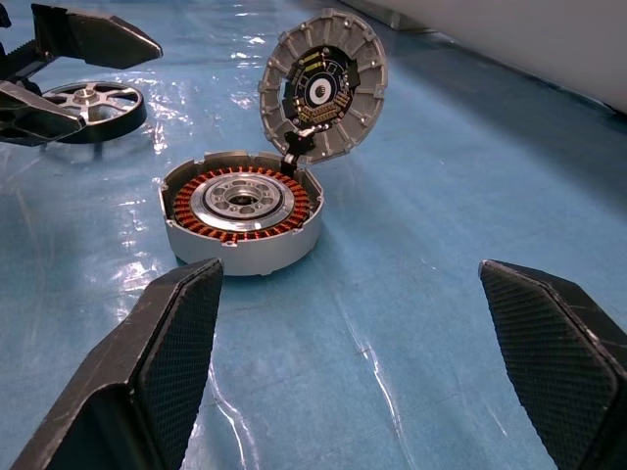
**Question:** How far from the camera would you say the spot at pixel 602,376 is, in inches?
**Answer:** About 2.4 in from the camera.

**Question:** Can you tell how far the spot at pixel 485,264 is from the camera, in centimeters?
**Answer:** 10.0 cm.

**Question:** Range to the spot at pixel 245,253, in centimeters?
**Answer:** The camera is 18.9 cm from the spot at pixel 245,253.

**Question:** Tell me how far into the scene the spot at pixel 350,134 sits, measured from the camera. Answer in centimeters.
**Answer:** It's roughly 23.1 cm from the lens.

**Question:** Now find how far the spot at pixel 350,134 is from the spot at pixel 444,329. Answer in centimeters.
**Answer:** 12.2 cm or so.

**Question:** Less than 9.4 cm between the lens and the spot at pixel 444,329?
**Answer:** no

